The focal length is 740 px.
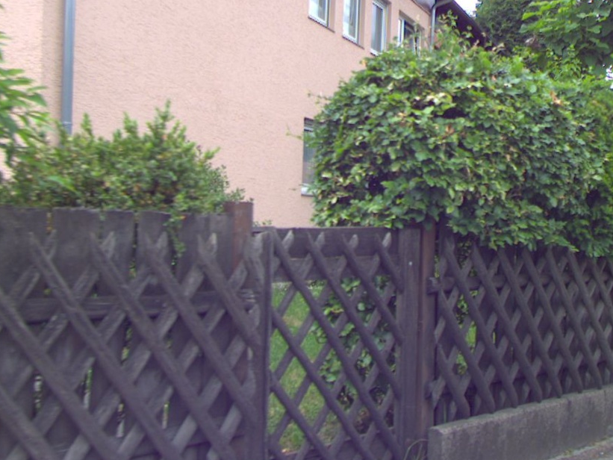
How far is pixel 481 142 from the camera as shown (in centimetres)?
370

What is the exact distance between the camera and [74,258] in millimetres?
2470

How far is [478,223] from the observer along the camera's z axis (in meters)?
3.66

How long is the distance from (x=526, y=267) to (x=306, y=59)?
7767 millimetres

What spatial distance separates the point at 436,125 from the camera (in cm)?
362

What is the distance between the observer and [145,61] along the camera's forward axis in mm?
7943

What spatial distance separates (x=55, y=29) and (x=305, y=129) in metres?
3.68

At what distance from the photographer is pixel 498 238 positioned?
373 centimetres

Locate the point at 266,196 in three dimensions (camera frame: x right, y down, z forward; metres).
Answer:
(-0.16, -0.13, 2.87)

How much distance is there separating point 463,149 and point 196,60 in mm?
5770

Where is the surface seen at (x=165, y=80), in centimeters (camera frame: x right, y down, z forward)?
(-157, -161, 827)

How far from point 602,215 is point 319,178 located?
1.67 meters

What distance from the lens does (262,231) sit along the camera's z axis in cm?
287

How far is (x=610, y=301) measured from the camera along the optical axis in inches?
179

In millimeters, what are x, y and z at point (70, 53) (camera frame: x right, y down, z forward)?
(-2153, -1556, 6808)

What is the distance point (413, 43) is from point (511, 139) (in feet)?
2.39

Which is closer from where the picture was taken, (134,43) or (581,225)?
(581,225)

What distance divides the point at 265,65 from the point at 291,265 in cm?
743

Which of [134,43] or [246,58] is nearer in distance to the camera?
[134,43]

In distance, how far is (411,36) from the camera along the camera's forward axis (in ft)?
13.1

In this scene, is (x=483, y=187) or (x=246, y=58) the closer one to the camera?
(x=483, y=187)

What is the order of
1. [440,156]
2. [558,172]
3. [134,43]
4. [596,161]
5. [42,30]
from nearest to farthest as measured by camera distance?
[440,156] < [558,172] < [596,161] < [42,30] < [134,43]

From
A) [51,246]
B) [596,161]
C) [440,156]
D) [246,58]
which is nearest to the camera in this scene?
[51,246]
